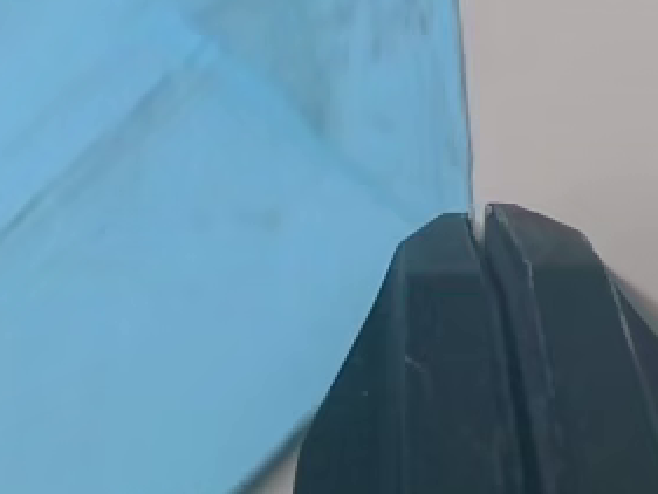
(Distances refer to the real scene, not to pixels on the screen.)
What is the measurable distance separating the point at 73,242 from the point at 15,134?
0.068ft

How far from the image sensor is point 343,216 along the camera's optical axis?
0.345ft

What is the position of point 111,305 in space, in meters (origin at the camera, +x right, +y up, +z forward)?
(-0.025, -0.006, 0.109)

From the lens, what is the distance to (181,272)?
0.357 feet

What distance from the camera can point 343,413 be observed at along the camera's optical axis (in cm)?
6.8

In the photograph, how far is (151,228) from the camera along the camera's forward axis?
0.113m

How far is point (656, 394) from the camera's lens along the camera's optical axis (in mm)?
67

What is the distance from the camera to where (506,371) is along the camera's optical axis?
69mm

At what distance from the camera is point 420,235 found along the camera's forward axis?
0.274ft

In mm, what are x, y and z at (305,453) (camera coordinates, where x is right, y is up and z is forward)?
(-2, -14, 67)

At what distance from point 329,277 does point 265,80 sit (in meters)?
0.030

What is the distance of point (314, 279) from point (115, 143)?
36mm

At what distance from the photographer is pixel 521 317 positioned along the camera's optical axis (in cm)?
7.2

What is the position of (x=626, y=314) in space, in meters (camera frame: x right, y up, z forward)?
(0.025, -0.006, 0.075)

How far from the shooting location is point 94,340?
10.8cm

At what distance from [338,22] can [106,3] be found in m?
0.037

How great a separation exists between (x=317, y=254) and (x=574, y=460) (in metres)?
0.047
